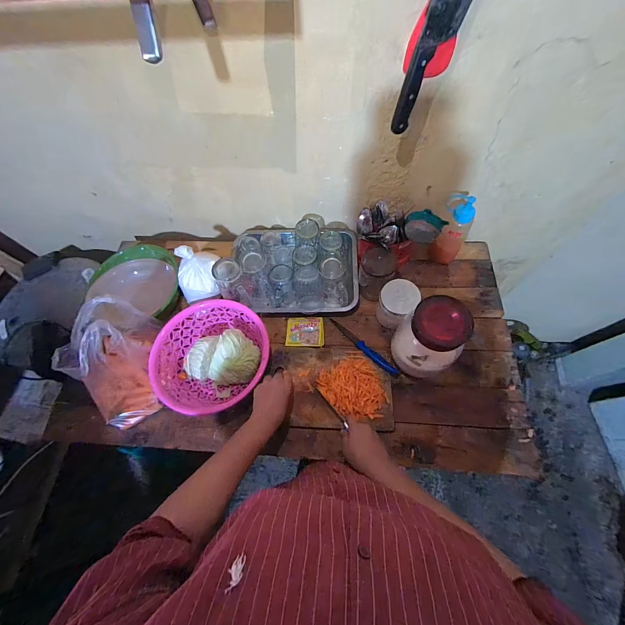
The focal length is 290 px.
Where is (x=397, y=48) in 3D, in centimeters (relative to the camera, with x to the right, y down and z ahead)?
(13.3, -41.4, 45.7)

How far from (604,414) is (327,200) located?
1474mm

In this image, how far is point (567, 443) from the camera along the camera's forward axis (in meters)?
1.251

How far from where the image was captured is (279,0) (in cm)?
41.8

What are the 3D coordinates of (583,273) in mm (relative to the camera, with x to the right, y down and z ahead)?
(1221, -177, 1315)

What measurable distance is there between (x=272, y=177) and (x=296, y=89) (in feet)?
0.706

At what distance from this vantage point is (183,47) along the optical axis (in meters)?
0.477

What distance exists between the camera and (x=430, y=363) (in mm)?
584

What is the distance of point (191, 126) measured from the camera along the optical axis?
0.599 meters

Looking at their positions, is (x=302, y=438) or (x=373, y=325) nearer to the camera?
(x=302, y=438)

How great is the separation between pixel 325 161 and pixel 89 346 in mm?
604

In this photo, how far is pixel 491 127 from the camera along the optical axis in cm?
55.6

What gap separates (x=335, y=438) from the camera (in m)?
0.654

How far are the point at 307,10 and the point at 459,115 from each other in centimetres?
30.9

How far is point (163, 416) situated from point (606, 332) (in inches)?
63.43

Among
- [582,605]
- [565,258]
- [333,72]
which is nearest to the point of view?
[333,72]

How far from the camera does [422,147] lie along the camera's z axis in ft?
1.961

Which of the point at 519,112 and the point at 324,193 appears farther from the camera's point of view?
the point at 324,193

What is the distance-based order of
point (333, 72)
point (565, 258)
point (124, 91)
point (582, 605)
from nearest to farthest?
point (333, 72), point (124, 91), point (582, 605), point (565, 258)

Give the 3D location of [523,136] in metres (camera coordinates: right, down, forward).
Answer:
(0.412, -0.344, 0.570)

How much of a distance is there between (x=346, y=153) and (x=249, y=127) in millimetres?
208

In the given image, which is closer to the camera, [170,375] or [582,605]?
[170,375]

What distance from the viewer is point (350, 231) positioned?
826 mm
